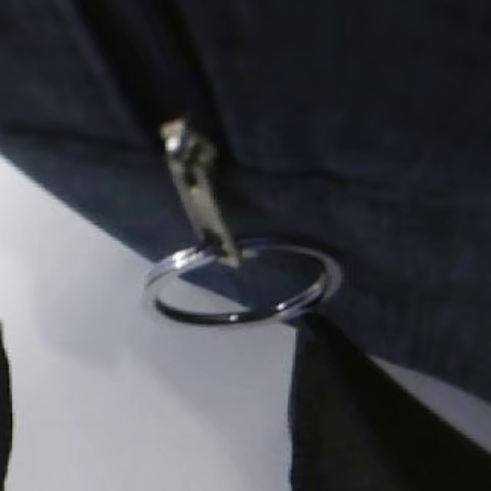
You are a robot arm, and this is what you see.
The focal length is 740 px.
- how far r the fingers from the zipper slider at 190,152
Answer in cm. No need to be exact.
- About 5 centimeters from the zipper slider at 190,152.
